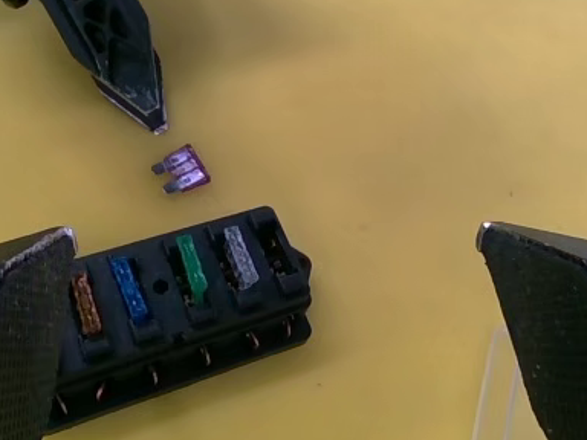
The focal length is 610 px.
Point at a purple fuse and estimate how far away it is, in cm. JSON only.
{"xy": [182, 165], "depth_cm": 23.2}
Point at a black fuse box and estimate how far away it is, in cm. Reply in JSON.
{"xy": [152, 330], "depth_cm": 17.1}
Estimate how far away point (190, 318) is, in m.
0.176
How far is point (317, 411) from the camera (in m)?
0.197
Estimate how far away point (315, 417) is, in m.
0.196
